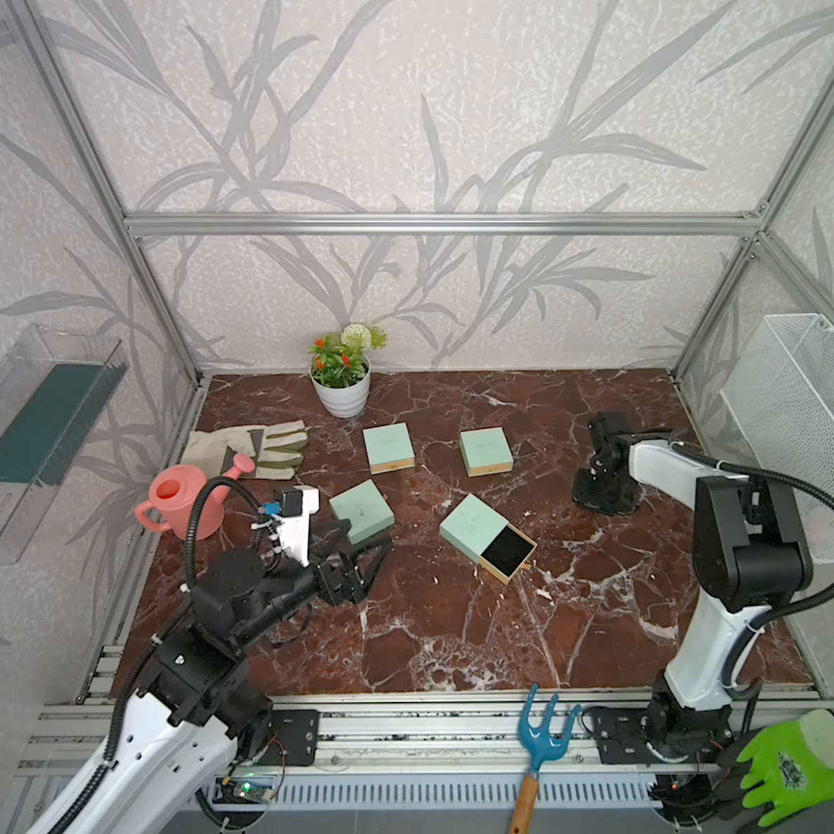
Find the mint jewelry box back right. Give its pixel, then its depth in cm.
(486, 452), 105.5 cm
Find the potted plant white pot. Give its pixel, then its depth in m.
(351, 400), 1.095 m
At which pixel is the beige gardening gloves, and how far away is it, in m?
(276, 450), 1.076 m
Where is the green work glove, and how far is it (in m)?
(799, 764), 0.715 m
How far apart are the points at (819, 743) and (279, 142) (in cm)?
124.8
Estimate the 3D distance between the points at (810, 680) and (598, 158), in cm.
94.6
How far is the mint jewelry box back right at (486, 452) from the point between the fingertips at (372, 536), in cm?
43.1
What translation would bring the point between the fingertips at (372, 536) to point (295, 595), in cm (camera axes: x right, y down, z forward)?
-8.2, 4.7, -9.0
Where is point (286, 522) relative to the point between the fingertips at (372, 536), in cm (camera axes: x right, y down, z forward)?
-9.3, -3.7, -8.6
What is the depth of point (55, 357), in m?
0.806
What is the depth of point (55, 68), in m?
0.764
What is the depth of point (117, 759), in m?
0.471
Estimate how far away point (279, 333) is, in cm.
118.9
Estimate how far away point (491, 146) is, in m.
0.880
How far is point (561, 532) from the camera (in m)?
0.968
